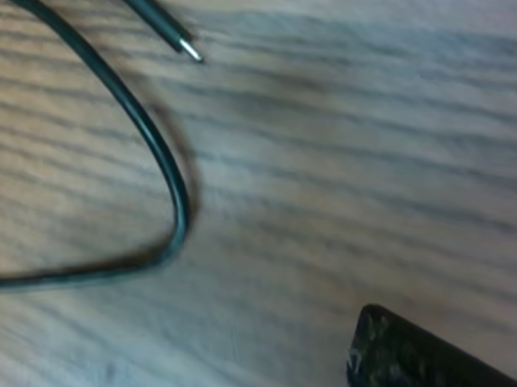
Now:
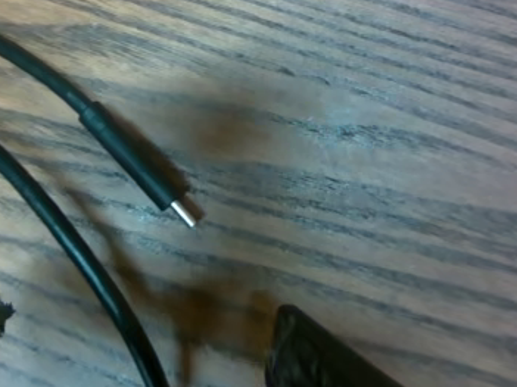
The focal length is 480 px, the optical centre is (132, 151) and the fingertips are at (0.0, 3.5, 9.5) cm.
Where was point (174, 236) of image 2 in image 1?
[187, 75]
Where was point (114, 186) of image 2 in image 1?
[139, 40]
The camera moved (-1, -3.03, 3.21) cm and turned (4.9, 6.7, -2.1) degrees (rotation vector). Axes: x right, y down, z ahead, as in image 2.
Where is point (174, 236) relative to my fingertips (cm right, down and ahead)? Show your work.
Match in image 1: (187, 75)
Lens distortion: small
Corrected for the turn = (187, 75) rotated by (-4.9, -6.7, 2.1) degrees = (132, 118)
Disparity in y = 118 − 236 = -118 px
Pixels from centre = 118 − 151 = -33 px
Depth = (focal length × move down − pixels from centre × move ahead) / disparity = (480 × (-3.03) − (-33) × 3.21) / (-118) = (-1454.4 − (-105.93)) / (-118) = -1348.47 / (-118) = 11.4 cm
Right of the camera = (x − centre x) × depth / focal length = (174 − 132) × 11.4 / 480 = 1.0 cm
Down from the camera = (y − centre y) × depth / focal length = (236 − 151) × 11.4 / 480 = 2.0 cm
Offset = (right, down, depth) − fingertips = (1.0, 2.0, 11.4) − (0.0, 3.5, 9.5) = (1.0, -1.5, 1.9) cm
Would closing now pinch that exact spot? no
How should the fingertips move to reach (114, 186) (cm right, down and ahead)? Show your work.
Match in image 1: (139, 40)
Lens distortion: small
Corrected for the turn = (139, 40) rotated by (-4.9, -6.7, 2.1) degrees = (86, 81)
Disparity in y = 81 − 186 = -105 px
Pixels from centre = 81 − 151 = -70 px
Depth = (focal length × move down − pixels from centre × move ahead) / disparity = (480 × (-3.03) − (-70) × 3.21) / (-105) = (-1454.4 − (-224.7)) / (-105) = -1229.7 / (-105) = 11.7 cm
Right of the camera = (x − centre x) × depth / focal length = (114 − 132) × 11.7 / 480 = -0.4 cm
Down from the camera = (y − centre y) × depth / focal length = (186 − 151) × 11.7 / 480 = 0.9 cm
Offset = (right, down, depth) − fingertips = (-0.4, 0.9, 11.7) − (0.0, 3.5, 9.5) = (-0.4, -2.6, 2.2) cm
Would closing now pinch that exact spot? no
